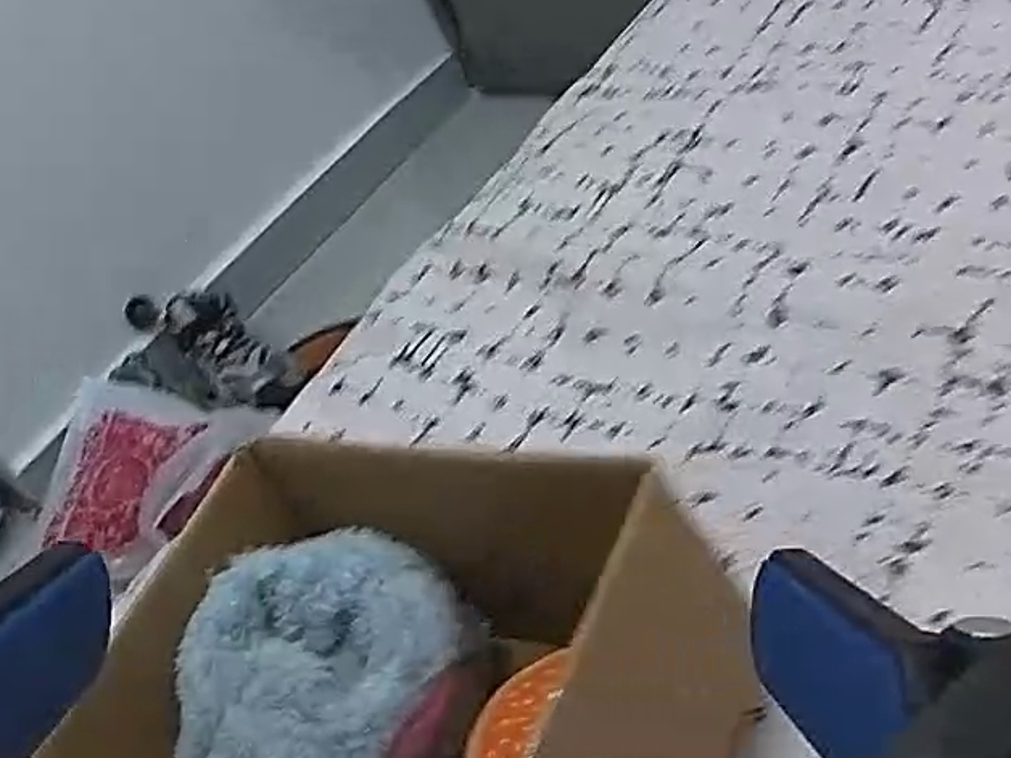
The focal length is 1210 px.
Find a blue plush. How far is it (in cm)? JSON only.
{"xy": [319, 673], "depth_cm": 32.3}
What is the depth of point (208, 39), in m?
1.55
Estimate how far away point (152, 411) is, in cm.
127.1
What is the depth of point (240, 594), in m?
0.33
